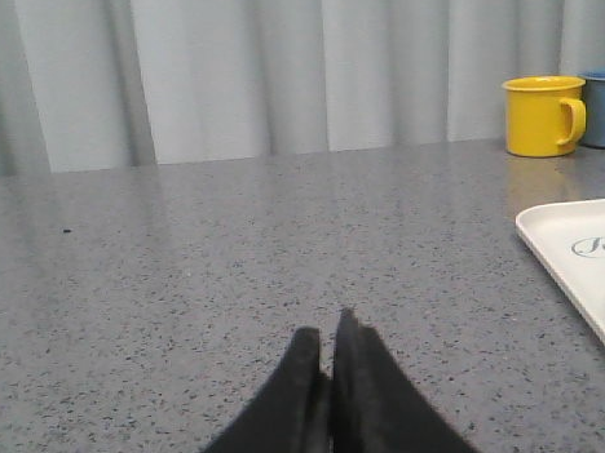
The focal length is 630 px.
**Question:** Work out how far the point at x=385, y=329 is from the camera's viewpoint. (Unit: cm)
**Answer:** 32.6 centimetres from the camera.

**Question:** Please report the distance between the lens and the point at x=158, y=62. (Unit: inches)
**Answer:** I'd say 27.2 inches.

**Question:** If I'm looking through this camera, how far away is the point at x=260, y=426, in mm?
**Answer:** Approximately 82 millimetres.

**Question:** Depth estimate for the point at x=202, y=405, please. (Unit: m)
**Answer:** 0.283 metres from the camera.

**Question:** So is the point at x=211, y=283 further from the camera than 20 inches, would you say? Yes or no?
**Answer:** No

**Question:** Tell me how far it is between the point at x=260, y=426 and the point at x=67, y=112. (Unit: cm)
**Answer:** About 69.7 centimetres apart.

